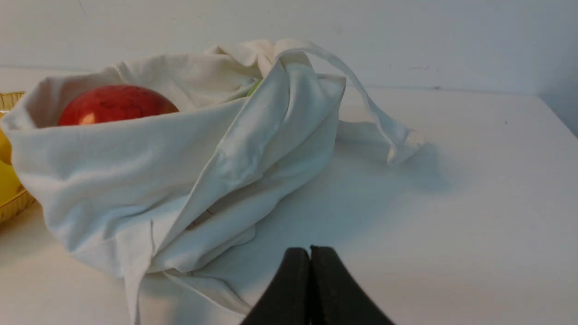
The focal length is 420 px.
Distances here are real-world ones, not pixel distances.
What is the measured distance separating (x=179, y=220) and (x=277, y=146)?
8.6 cm

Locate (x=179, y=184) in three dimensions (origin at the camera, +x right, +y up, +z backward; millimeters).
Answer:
(-73, -15, -277)

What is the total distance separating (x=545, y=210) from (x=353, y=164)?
18.7 centimetres

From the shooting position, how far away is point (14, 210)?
0.344 m

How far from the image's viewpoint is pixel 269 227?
36.1 centimetres

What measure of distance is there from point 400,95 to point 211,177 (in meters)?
0.415

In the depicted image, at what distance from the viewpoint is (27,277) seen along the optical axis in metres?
0.306

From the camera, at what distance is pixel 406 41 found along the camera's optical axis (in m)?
0.603

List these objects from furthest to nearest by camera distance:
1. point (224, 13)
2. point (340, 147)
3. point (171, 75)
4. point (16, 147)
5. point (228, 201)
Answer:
point (224, 13) → point (340, 147) → point (171, 75) → point (228, 201) → point (16, 147)

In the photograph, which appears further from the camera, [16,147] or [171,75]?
[171,75]

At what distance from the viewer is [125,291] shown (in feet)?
0.903

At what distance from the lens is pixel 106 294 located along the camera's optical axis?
0.298 metres

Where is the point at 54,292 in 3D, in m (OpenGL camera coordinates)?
(-0.167, -0.093, -0.296)

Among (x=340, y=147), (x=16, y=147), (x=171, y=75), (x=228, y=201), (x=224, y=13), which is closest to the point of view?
(x=16, y=147)

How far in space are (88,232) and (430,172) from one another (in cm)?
32.9

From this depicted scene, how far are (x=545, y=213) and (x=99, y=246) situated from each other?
38.8 centimetres

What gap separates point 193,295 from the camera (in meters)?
0.299

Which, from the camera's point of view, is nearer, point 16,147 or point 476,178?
point 16,147

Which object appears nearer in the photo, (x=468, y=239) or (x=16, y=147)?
(x=16, y=147)

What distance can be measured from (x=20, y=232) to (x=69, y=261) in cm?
5.9

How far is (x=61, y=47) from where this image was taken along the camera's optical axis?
65.4 cm

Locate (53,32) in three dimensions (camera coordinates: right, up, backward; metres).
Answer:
(-0.360, 0.199, -0.641)

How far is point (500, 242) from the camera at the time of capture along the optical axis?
14.08 inches
